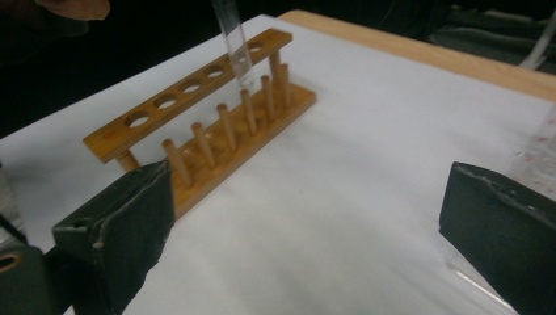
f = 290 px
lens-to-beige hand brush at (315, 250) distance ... not visible
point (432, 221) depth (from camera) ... 0.242m
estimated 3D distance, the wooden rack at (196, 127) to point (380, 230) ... 0.183m
